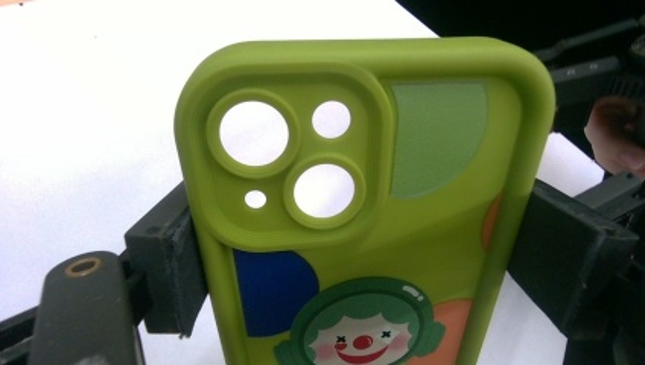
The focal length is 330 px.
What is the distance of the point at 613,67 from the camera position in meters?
0.172

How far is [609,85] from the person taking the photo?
17.6 cm

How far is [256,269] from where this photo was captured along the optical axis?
0.074 meters

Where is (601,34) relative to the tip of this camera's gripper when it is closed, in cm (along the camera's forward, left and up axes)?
(7.0, -14.4, 8.4)

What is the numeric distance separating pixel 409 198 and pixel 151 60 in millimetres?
278

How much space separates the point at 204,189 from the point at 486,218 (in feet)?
0.205

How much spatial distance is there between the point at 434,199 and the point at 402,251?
0.046 feet

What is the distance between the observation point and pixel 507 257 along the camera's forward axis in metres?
0.082

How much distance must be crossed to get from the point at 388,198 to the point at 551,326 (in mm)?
295

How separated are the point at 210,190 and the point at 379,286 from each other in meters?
0.045

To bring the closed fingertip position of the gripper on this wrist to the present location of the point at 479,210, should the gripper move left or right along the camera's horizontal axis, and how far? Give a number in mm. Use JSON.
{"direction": "right", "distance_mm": 26}

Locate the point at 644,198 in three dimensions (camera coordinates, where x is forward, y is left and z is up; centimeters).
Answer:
(15.2, -14.9, -0.7)

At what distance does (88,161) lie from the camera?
0.214 metres

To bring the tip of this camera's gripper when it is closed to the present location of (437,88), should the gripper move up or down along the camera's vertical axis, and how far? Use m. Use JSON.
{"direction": "up", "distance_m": 0.020}

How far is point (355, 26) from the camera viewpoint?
39.9cm

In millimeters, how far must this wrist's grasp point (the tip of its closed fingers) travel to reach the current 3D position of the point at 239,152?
164

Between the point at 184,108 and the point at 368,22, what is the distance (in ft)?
1.343

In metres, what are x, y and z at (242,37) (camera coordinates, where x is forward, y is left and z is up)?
(0.323, 0.079, 0.143)

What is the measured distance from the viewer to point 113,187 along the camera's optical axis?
0.211m

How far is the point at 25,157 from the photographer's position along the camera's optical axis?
0.203 metres

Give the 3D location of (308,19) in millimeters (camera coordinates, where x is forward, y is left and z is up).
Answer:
(374, 17, 186)

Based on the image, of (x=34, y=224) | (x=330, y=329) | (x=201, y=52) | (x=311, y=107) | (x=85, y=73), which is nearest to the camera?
(x=311, y=107)

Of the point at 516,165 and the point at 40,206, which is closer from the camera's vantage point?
the point at 516,165

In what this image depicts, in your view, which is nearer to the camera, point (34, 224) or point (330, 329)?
point (330, 329)

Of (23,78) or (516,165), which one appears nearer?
(516,165)

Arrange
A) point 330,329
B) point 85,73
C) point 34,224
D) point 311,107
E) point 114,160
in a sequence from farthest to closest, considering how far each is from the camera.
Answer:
1. point 85,73
2. point 114,160
3. point 34,224
4. point 330,329
5. point 311,107

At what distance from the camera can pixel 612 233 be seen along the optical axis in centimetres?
6.1
